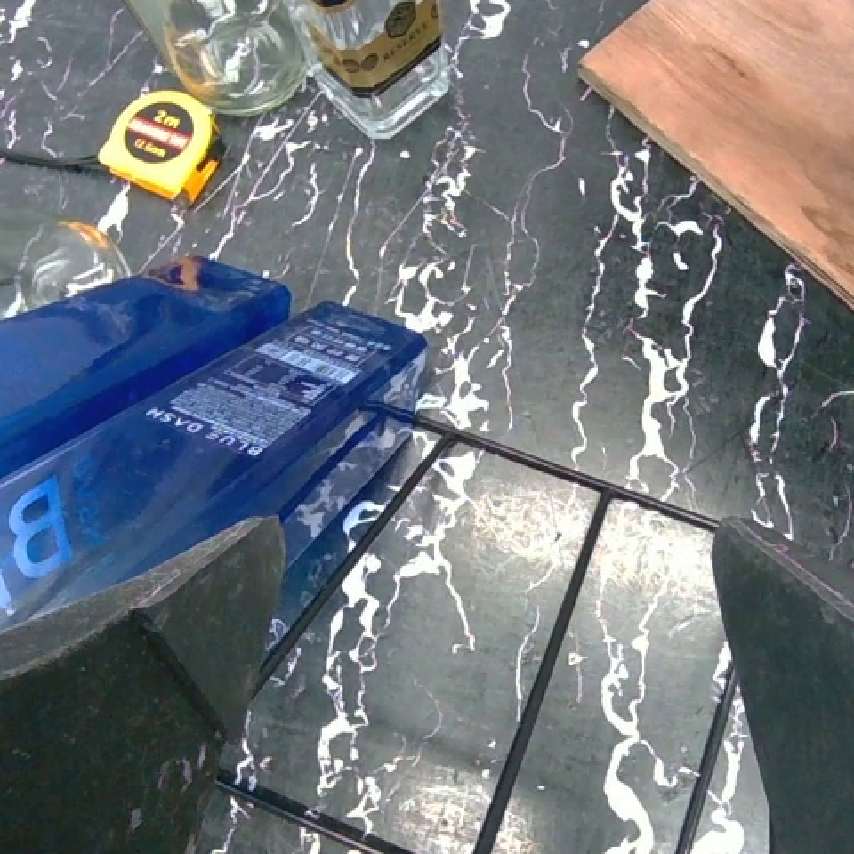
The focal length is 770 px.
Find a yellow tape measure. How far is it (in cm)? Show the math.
Position in the image: (162, 150)
Edge pixels: (120, 117), (214, 170)
Size in pixels = sqrt((214 - 120)^2 + (170 - 117)^2) = 108 px
Physical size: about 6.0 cm
Depth = focal length * physical size / size in pixels = 770 * 6.0 / 108 = 42.8 cm
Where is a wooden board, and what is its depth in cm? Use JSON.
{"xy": [790, 93], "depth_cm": 42.4}
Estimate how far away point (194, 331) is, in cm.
32.1
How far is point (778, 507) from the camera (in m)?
0.380
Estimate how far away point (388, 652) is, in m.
0.371
